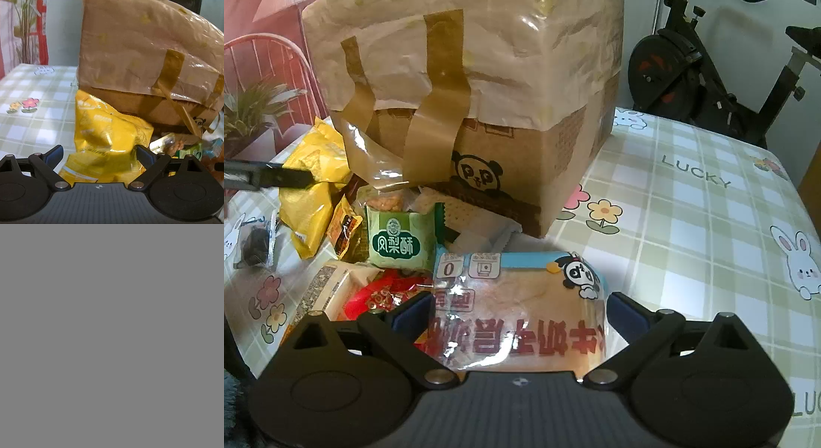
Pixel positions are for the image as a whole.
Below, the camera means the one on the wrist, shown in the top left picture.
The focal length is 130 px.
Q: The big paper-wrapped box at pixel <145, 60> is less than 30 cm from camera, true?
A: Yes
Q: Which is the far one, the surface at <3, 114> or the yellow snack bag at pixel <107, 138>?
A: The surface at <3, 114>
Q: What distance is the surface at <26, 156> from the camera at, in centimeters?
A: 16.0 cm
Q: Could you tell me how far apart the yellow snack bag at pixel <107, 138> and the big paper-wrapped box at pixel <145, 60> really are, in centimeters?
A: 10.1 cm
